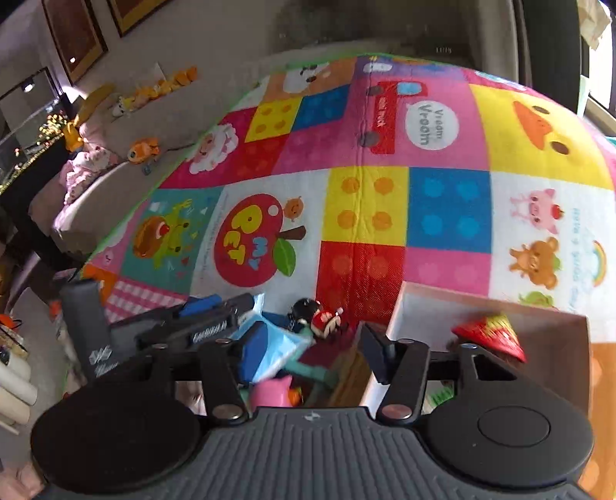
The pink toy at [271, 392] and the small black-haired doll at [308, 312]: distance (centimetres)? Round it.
11 centimeters.

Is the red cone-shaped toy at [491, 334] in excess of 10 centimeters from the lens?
Yes.

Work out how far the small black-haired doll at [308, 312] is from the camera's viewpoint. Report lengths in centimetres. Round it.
32 centimeters.

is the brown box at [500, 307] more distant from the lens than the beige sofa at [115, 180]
No.

